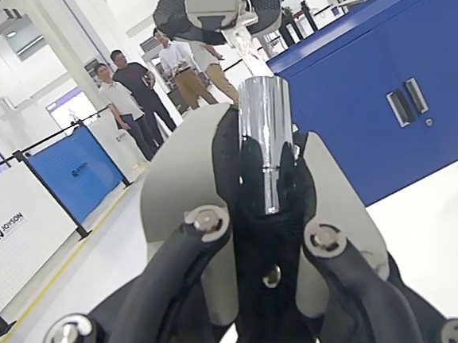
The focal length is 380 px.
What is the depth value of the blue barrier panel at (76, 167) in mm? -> 4711 mm
